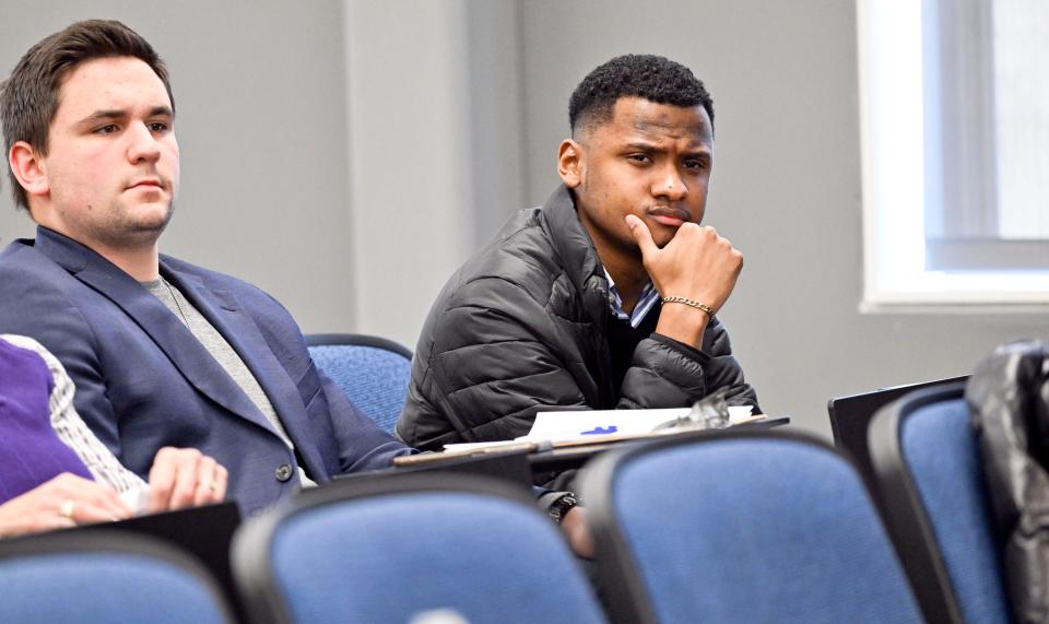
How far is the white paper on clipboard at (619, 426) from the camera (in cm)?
548.6
